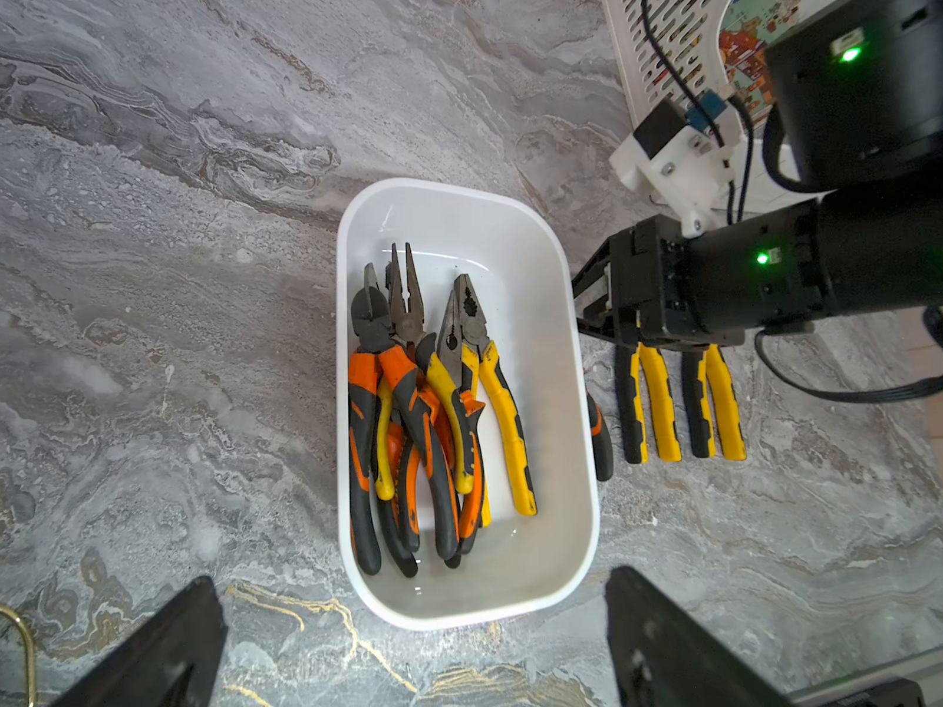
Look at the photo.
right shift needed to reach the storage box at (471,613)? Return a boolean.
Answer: True
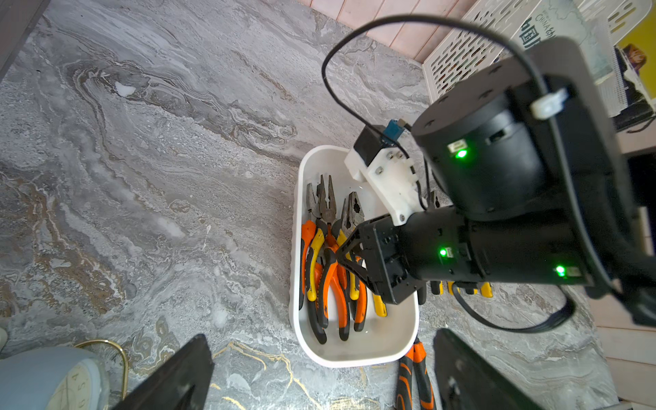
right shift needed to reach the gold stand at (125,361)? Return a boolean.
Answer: False
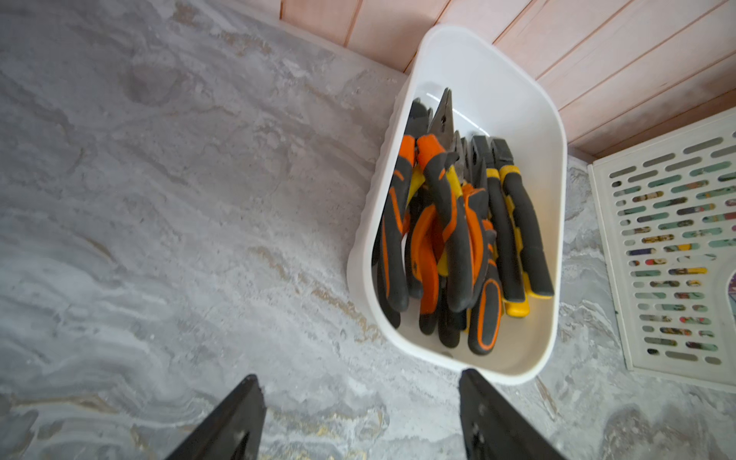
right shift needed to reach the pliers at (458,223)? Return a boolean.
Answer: True
